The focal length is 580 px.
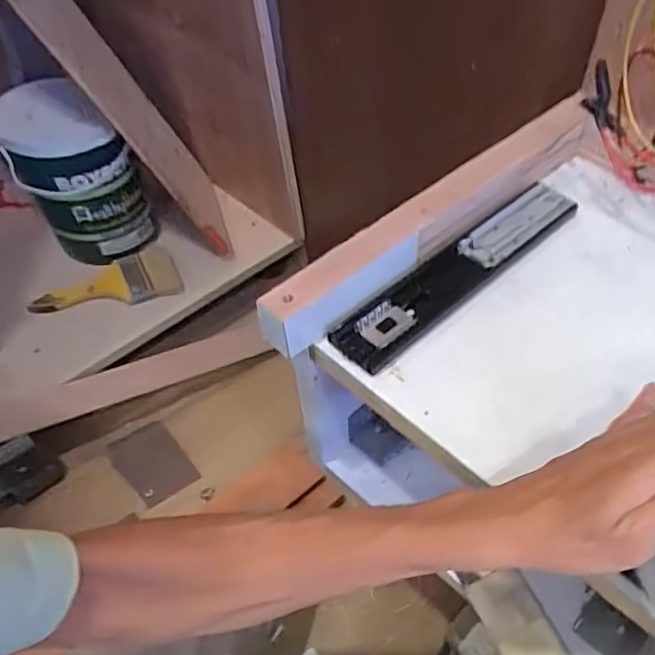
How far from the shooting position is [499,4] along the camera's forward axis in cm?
96.4

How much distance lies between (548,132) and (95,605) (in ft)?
1.645

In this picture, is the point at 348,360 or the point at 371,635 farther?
the point at 371,635

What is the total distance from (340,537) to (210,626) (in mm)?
98

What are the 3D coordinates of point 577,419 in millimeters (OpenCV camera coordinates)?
(168, 61, 367)

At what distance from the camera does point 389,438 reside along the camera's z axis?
1.887ft

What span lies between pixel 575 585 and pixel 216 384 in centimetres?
71.8

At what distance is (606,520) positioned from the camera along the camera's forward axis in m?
0.250

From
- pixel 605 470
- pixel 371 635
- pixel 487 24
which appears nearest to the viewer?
pixel 605 470

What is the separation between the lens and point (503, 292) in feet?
1.456

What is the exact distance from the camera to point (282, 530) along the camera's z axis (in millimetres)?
312

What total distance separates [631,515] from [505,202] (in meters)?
0.318

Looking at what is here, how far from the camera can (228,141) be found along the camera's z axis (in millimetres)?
1329

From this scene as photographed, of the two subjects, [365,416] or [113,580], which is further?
[365,416]

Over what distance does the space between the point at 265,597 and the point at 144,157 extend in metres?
0.852

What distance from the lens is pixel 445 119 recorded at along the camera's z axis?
1.077 m

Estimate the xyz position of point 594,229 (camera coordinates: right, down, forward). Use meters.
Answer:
(0.227, -0.082, 0.488)

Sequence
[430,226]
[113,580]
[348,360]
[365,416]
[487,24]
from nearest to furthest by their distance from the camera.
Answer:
[113,580]
[348,360]
[430,226]
[365,416]
[487,24]

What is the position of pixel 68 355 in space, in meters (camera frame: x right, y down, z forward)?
(-0.412, 0.058, 1.028)

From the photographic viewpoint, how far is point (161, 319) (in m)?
1.034

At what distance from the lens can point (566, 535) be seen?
0.257 meters

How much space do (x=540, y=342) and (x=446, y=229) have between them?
0.121 m

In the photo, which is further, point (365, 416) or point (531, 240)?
point (365, 416)
